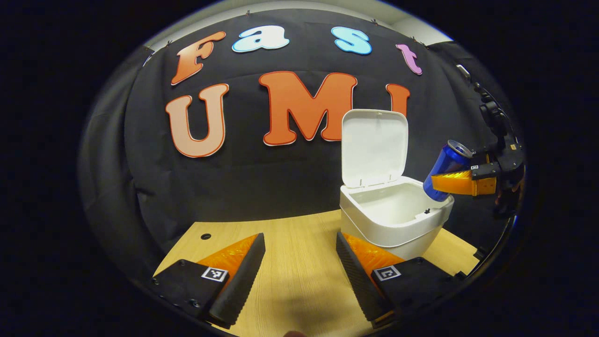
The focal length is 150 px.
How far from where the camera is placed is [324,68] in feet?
1.41

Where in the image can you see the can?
(446, 169)

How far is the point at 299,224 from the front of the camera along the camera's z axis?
1.971ft

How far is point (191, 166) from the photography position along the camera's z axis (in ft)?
1.59

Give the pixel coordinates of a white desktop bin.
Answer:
(393, 220)

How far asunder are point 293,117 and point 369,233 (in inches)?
17.63

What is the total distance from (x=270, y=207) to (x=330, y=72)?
2.201 feet

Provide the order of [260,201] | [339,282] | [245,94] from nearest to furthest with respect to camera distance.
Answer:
[339,282] → [245,94] → [260,201]

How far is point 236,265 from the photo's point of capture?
7.8cm

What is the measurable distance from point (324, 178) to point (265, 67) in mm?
543

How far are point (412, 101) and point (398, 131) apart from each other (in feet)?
1.62

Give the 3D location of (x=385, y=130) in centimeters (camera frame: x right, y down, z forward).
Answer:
(21.1, -11.7, 31.2)

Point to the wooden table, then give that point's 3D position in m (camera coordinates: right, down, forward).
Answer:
(289,253), at (-0.032, 0.311, 0.437)

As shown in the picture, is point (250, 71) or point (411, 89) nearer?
point (250, 71)

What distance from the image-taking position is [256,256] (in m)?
0.10

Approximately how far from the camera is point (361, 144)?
12.65 inches

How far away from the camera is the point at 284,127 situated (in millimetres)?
492

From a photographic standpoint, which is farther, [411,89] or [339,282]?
[411,89]

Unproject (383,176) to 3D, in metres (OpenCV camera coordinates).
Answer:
(0.229, 0.014, 0.360)

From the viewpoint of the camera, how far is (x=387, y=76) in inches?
18.64
